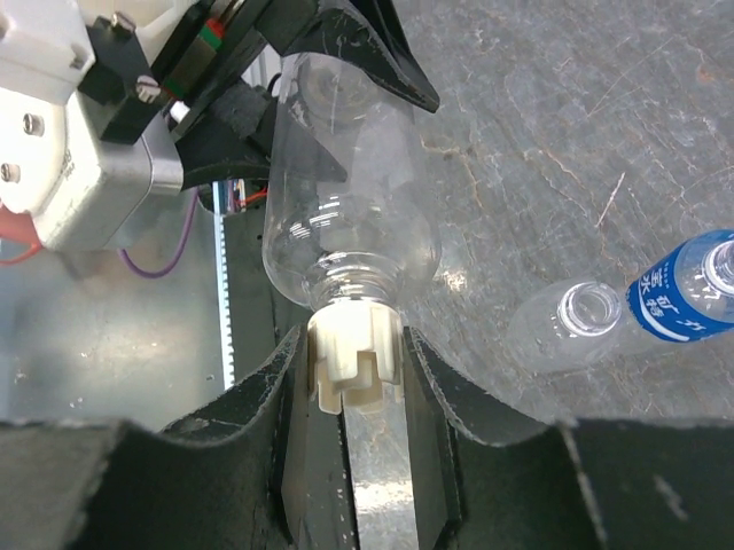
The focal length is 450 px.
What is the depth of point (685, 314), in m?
0.275
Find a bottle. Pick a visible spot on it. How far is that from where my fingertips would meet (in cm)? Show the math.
Where the fingertips would meet: pixel (358, 338), depth: about 14.9 cm
Bottle: pixel (352, 245), depth: about 15.9 cm
Ahead = object depth - fingertip depth = 15.9 - 14.9 = 1.0 cm
Right of the fingertips: about -0.2 cm
Down from the fingertips: about -3.1 cm
Distance = sqrt(ahead^2 + right^2 + down^2) = sqrt(1.0^2 + (-0.2)^2 + (-3.1)^2) = 3.3 cm
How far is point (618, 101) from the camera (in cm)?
48.4
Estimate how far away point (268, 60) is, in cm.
59.8
